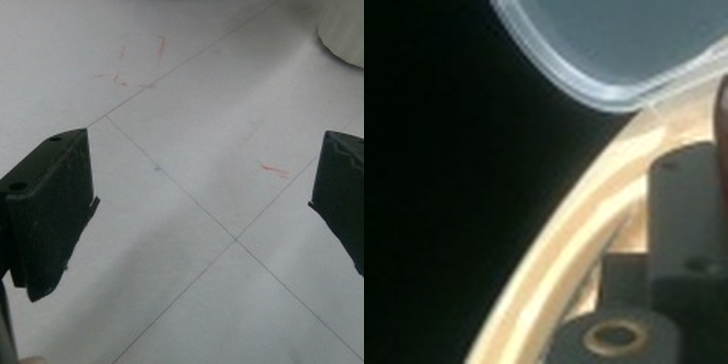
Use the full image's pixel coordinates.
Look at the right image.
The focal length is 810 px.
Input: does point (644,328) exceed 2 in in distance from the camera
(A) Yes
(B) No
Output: A
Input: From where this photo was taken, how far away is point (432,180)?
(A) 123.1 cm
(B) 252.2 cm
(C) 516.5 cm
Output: A
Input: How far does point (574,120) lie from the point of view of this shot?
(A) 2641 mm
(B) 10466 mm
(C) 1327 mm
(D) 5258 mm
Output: C
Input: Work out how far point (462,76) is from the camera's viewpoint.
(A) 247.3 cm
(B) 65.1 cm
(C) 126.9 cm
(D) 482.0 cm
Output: C
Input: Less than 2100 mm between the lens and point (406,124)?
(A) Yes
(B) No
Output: A
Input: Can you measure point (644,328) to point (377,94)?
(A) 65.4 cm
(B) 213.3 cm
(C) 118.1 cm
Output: C
